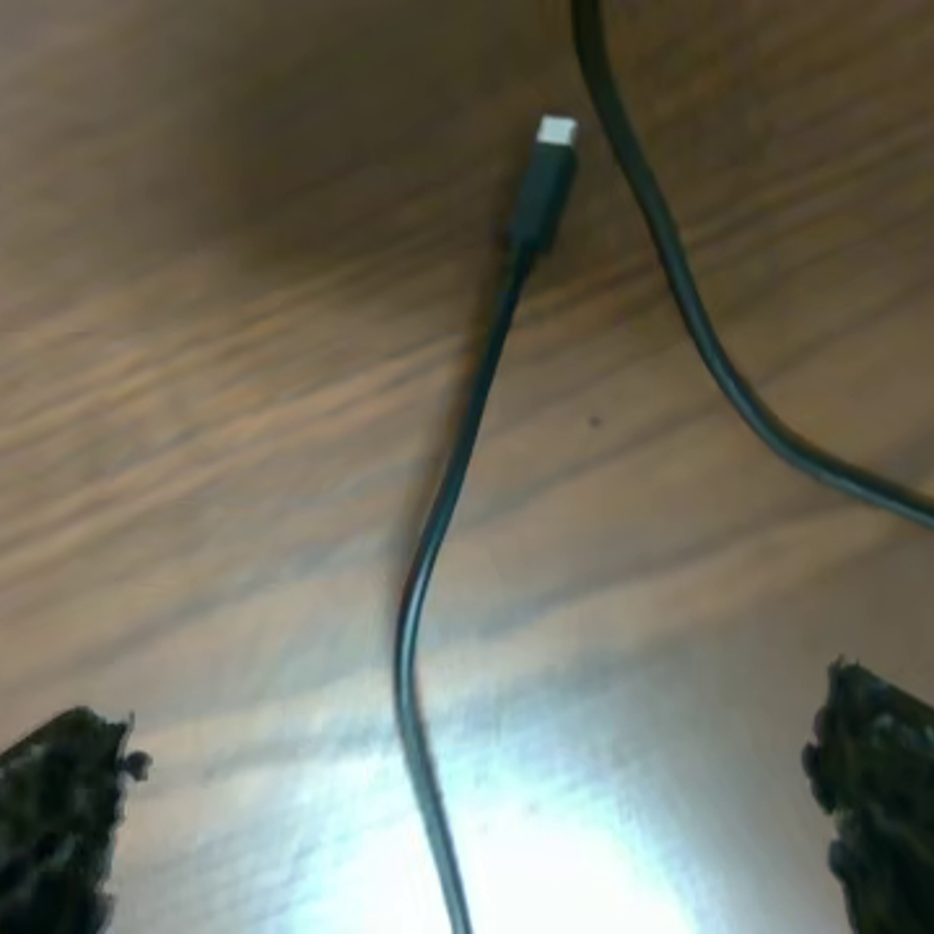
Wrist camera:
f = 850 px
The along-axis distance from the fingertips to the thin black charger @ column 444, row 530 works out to 11.1 centimeters.
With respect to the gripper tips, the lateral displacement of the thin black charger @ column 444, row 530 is 0.1 centimeters to the right.
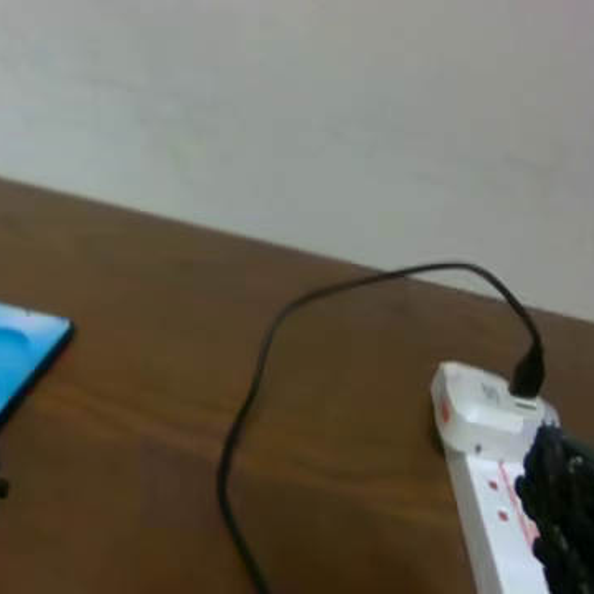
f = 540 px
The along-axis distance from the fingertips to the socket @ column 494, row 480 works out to 17.6 centimeters.
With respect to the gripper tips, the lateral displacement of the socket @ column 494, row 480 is 15.2 centimeters to the right.
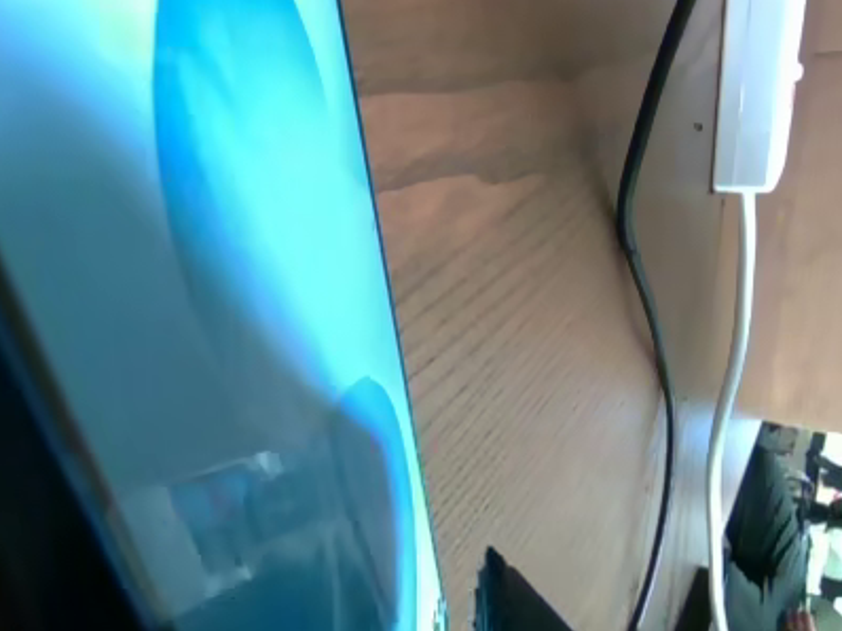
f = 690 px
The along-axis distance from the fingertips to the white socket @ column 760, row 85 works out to 24.9 centimeters.
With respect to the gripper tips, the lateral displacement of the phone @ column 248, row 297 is 1.3 centimeters to the left.
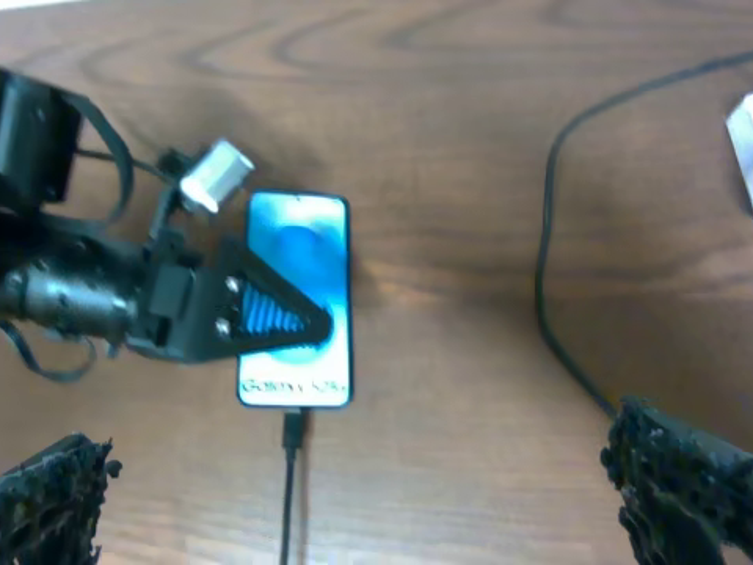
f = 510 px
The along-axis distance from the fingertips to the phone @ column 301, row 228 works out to 29.8 centimeters.
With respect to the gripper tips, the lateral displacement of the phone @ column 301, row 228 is 2.8 centimeters to the left.
